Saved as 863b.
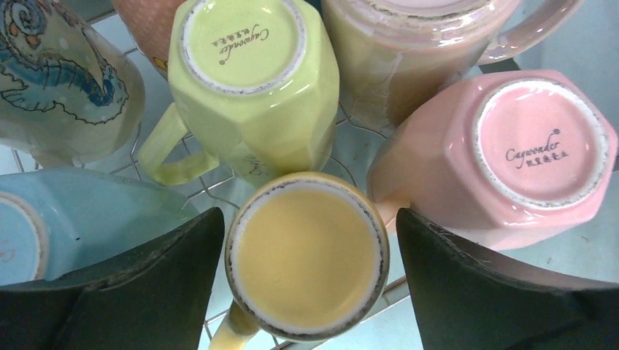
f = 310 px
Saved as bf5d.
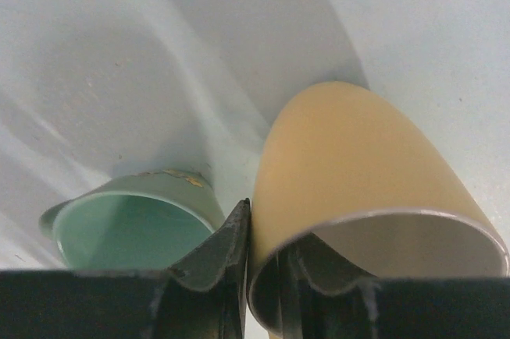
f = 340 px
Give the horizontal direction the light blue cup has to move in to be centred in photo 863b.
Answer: right
